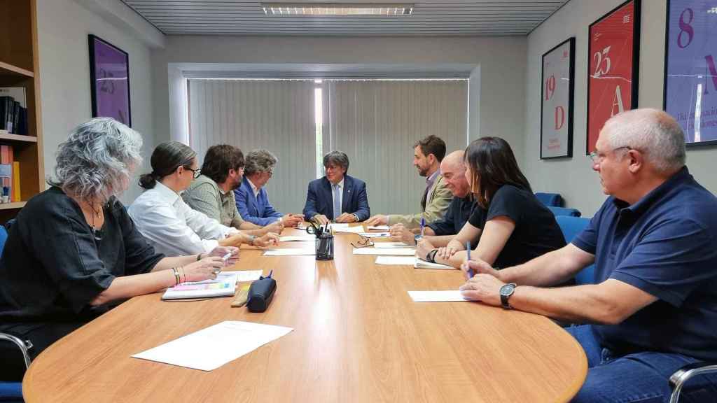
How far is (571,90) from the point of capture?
175 inches

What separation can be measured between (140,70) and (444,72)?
3.51 metres

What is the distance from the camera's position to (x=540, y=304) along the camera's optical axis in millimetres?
1426

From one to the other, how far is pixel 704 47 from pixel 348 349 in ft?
9.18

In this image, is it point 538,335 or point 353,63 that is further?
point 353,63

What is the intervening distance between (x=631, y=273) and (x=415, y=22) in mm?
4254

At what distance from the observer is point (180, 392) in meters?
0.92

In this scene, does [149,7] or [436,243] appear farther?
[149,7]

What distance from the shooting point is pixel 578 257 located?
1.80 metres

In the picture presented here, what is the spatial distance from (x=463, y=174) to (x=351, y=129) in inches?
135

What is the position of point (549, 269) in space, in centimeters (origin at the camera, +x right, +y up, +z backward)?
(73, -26, -185)

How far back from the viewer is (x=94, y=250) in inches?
64.2

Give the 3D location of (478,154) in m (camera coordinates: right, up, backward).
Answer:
(0.57, 0.22, -2.29)

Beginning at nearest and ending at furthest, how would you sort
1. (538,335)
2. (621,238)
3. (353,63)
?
(538,335) → (621,238) → (353,63)

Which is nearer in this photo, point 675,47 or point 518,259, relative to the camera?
point 518,259

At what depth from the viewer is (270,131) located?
19.8ft

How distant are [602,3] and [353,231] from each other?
273cm

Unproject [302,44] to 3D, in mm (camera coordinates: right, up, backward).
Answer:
(-647, 1804, -5543)

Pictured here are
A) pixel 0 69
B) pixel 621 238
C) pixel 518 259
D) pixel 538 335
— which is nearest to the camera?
pixel 538 335

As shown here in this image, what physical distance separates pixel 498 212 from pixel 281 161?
431 cm

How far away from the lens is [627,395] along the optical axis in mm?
1213

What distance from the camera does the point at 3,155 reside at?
290 cm

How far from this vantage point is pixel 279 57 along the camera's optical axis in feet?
18.2
